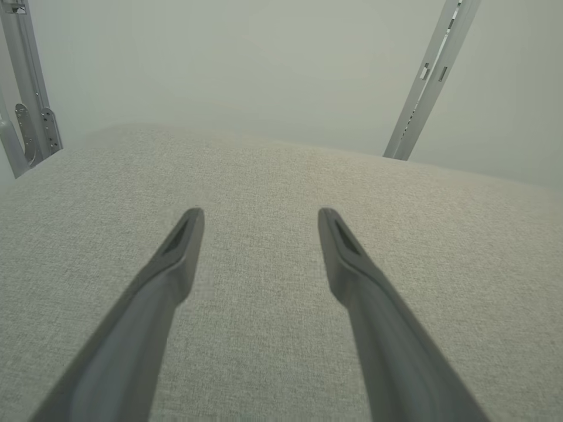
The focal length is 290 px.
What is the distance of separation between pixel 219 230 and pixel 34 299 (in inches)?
5.86

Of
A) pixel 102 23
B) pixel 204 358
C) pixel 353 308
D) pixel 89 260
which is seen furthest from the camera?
pixel 102 23

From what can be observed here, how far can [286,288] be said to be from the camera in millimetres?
229

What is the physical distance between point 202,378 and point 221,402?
0.058 feet

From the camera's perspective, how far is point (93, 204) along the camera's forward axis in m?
0.26

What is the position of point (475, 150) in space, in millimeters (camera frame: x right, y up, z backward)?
(542, 169, -841)

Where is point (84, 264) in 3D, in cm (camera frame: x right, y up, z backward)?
(-15.5, -4.3, -20.9)

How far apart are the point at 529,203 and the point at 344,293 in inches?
19.54

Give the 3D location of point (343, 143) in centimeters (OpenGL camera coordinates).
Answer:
(17.4, 19.0, -82.2)

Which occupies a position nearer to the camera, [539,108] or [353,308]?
[353,308]

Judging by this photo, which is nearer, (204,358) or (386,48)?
(204,358)

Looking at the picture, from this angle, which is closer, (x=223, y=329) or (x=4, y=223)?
(x=223, y=329)

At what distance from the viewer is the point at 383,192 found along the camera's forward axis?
0.38 meters

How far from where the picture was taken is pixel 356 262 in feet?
0.27

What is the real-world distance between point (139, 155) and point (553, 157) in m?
1.08

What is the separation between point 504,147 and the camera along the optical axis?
0.83 meters

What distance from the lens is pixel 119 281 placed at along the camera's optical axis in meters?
0.20

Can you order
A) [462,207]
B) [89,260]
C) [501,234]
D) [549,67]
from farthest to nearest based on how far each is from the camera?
[549,67]
[462,207]
[501,234]
[89,260]

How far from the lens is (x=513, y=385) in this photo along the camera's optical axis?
0.21m

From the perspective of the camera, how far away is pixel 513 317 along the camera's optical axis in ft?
0.83

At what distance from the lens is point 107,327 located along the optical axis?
59mm

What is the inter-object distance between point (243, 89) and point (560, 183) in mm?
976

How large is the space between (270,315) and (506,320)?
196mm
